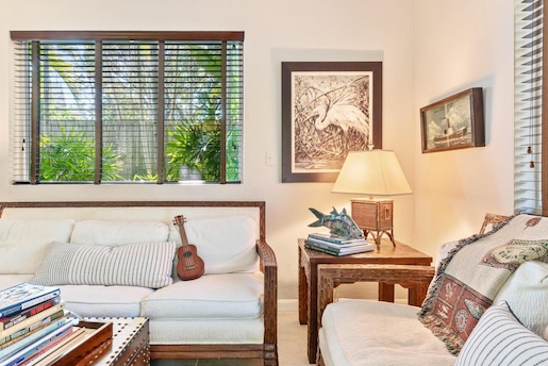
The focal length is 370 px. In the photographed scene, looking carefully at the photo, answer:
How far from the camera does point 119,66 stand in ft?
9.67

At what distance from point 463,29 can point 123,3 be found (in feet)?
8.00

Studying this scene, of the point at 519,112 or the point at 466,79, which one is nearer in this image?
the point at 519,112

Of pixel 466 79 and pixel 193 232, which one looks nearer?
pixel 466 79

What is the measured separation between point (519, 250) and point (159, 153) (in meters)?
2.47

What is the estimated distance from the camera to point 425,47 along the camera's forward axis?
266 cm

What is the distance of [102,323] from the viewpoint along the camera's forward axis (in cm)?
145

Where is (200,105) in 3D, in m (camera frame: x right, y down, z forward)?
(-0.58, -0.61, 2.95)

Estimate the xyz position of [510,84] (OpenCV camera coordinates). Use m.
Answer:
(1.16, -0.48, 1.75)

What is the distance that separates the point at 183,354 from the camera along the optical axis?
6.33 feet

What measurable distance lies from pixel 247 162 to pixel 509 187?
1.78m

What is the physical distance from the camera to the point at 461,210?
218 centimetres

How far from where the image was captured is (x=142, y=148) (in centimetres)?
296

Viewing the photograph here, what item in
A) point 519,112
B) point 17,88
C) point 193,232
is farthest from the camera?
point 17,88

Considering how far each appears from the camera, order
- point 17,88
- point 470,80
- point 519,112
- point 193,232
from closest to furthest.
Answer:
point 519,112 < point 470,80 < point 193,232 < point 17,88

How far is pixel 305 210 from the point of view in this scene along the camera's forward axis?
289 centimetres

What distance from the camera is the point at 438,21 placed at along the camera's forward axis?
244cm

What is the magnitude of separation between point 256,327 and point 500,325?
3.93 ft

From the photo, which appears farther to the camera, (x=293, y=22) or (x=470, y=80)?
(x=293, y=22)

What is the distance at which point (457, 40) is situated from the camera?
2206mm

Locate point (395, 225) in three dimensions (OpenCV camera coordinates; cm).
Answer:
(97, 34, 289)

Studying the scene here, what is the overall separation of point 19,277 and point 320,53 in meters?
2.55

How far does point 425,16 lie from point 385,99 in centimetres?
65
